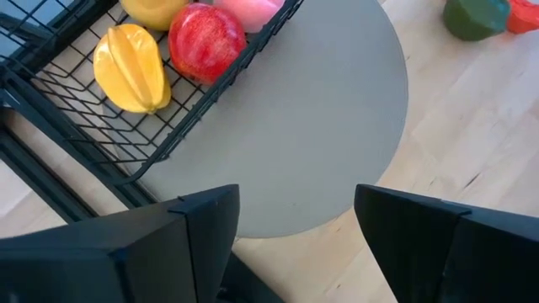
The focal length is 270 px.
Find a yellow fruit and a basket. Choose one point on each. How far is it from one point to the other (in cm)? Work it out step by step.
Yellow fruit: pixel (131, 80), depth ~ 28.1 cm
Basket: pixel (51, 38), depth ~ 30.7 cm
Gap in the image plane ~ 11.9 cm
Depth gap = 30.7 - 28.1 = 2.6 cm
Distance = sqrt(gap in the image plane**2 + depth gap**2) = sqrt(11.9**2 + 2.6**2) = 12.2 cm
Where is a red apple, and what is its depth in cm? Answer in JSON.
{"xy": [206, 36], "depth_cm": 27.4}
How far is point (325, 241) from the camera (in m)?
0.33
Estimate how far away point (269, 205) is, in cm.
32.5
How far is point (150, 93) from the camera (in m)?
0.29
